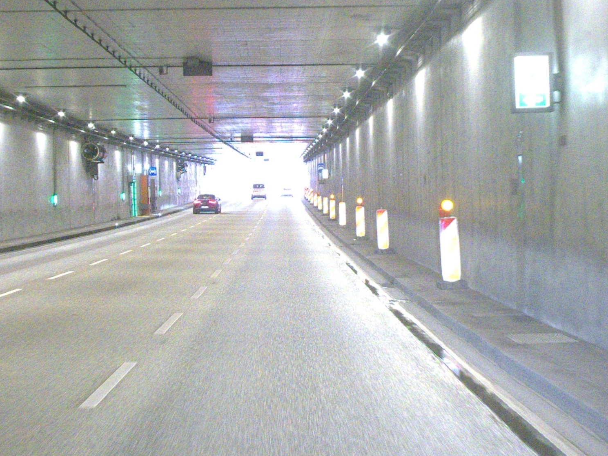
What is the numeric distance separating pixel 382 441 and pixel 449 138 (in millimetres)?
18270

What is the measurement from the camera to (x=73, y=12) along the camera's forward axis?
26301mm

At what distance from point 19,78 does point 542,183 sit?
1054 inches

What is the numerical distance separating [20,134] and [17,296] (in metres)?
26.4

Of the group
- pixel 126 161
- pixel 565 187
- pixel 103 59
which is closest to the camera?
pixel 565 187

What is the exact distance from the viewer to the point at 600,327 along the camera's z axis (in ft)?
45.3

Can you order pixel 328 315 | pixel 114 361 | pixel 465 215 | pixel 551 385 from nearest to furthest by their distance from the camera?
pixel 551 385
pixel 114 361
pixel 328 315
pixel 465 215

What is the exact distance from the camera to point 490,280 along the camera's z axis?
21.5 metres

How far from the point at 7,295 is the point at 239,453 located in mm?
15212

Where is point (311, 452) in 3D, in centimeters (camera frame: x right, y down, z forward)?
(5, 141, 882)

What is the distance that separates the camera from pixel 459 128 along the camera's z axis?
83.8ft

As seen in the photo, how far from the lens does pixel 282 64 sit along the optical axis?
37.4 m

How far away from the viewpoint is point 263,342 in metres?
15.7

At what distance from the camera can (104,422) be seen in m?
9.98

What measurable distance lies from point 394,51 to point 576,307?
788 inches

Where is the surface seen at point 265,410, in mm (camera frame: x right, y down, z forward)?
(-295, 1388, 10752)

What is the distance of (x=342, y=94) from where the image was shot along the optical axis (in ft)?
162

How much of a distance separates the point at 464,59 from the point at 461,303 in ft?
20.4

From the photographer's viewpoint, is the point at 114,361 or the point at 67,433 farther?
the point at 114,361

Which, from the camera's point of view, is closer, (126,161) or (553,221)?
(553,221)

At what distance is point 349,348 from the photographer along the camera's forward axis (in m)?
15.4

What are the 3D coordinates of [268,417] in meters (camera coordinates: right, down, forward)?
(-0.27, 1.39, 10.37)

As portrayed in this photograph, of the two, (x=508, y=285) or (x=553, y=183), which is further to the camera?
(x=508, y=285)
